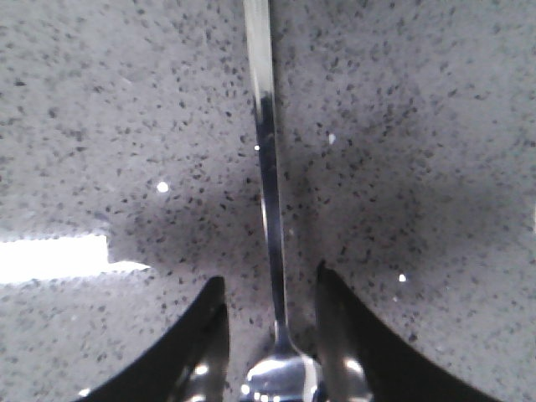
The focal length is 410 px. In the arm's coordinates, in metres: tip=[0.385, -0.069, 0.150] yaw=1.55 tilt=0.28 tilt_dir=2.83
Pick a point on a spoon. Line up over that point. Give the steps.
Spoon: at (270, 210)
Going straight down, the gripper lands at: (266, 268)
Offset right in the image ≈ 0.002 m
Offset up in the image ≈ 0.021 m
Image right, in the arm's axes = (cos(yaw), sin(yaw)) = (cos(1.55), sin(1.55)) = (0.021, 1.000)
Image up, in the arm's axes = (-sin(yaw), cos(yaw)) = (-1.000, 0.021)
Move = offset right · image right + offset up · image up = 0.002 · (0.021, 1.000) + 0.021 · (-1.000, 0.021) = (-0.021, 0.002) m
Goal = tip + move = (0.385, -0.069) + (-0.021, 0.002) = (0.364, -0.067) m
Distance to move = √((-0.021)² + 0.002²) = 0.021 m
Already lined up (within 0.02 m)? 0.021 ≥ 0.02, so no
